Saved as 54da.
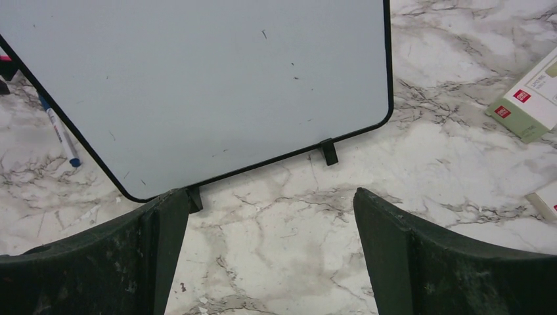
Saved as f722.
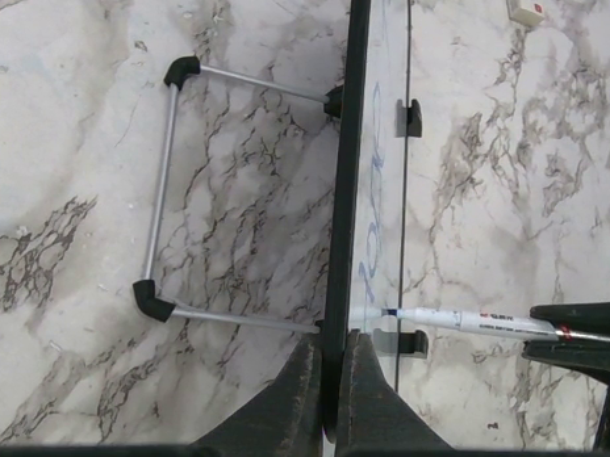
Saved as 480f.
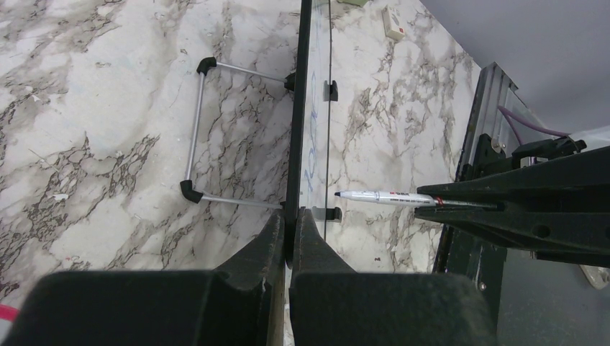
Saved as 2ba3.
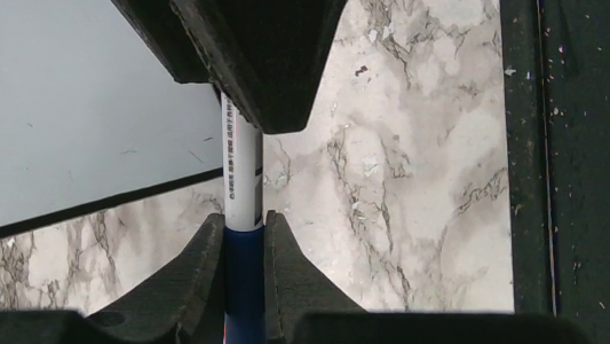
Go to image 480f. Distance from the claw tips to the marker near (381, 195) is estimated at 10.6 cm.
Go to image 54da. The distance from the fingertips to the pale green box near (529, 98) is 31.2 cm.
